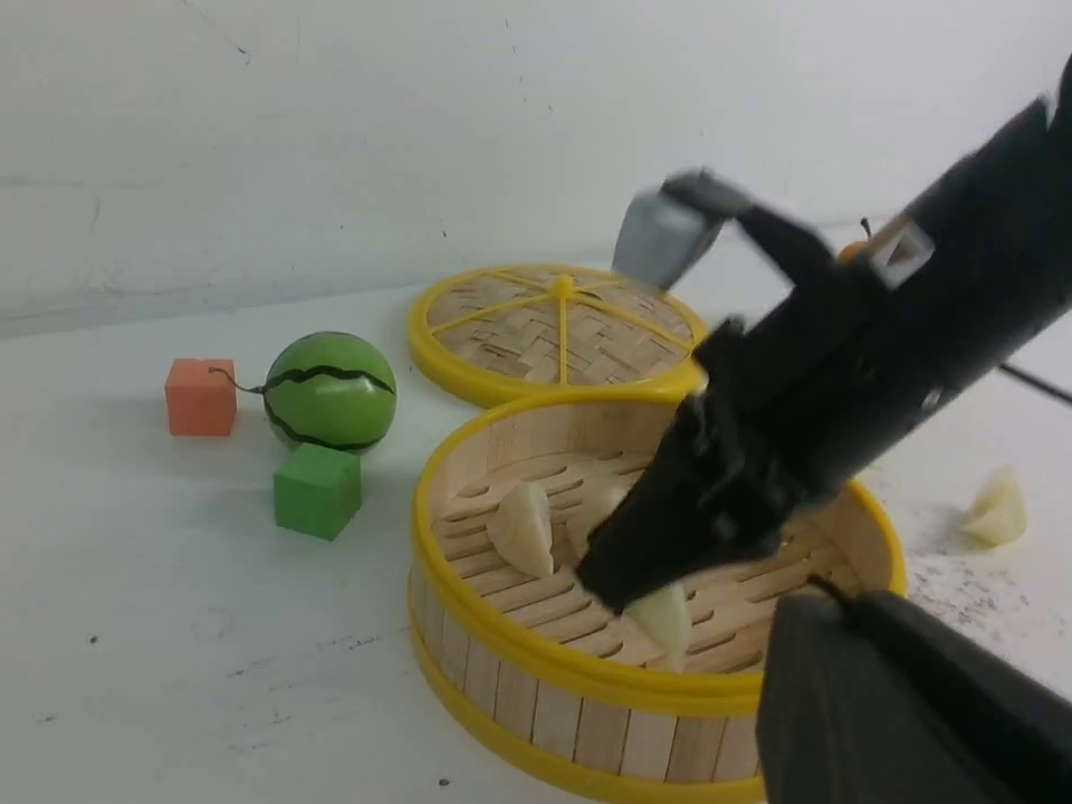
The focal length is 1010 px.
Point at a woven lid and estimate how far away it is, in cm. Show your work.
Position in the image: (507, 316)
Edge pixels: (410, 343), (701, 319)
Span in the image = sqrt((701 - 410)^2 + (343 - 319)^2) = 292 px
Physical span: about 20.8 cm
Depth = focal length * physical span / span in the image = 1010 * 20.8 / 292 = 71.9 cm
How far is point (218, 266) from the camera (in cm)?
72.8
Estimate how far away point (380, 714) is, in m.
0.429
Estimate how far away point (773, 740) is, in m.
0.111
